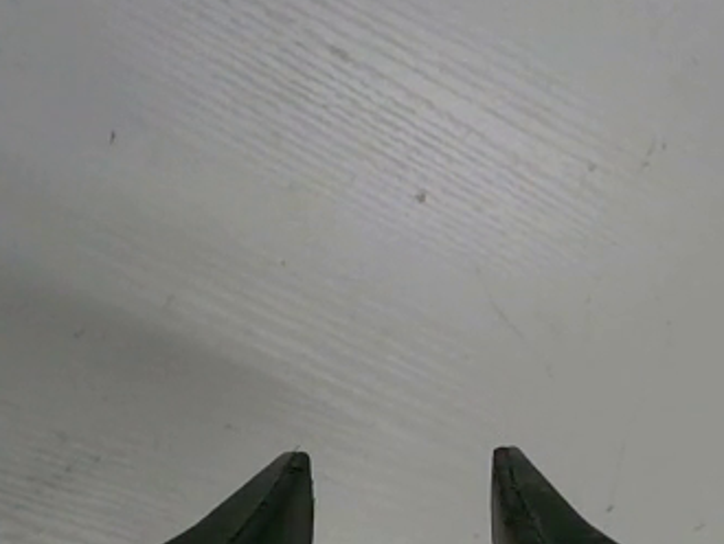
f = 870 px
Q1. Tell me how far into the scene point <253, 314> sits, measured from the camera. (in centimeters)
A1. Approx. 25.4 centimeters.

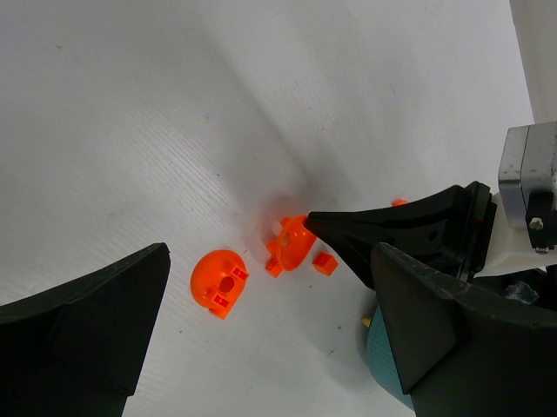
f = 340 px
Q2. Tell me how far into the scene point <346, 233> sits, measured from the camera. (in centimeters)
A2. Approx. 25.5 centimeters.

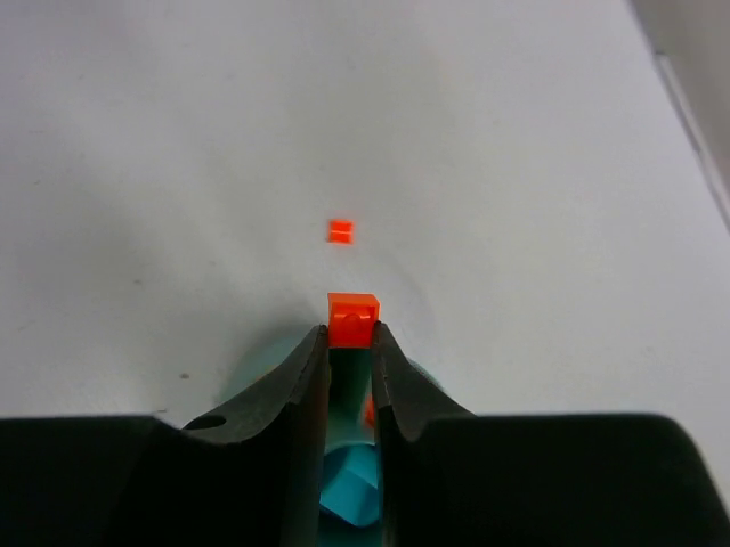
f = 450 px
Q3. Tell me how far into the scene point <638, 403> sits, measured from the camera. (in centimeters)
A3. Approx. 40.9 centimeters.

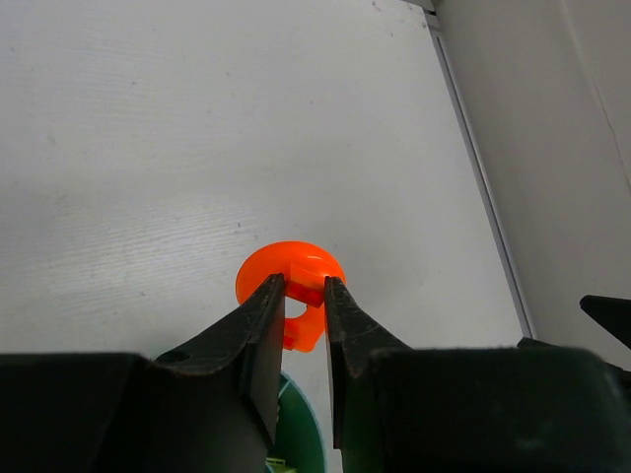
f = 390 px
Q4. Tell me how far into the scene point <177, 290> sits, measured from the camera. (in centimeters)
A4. Approx. 29.0 centimeters.

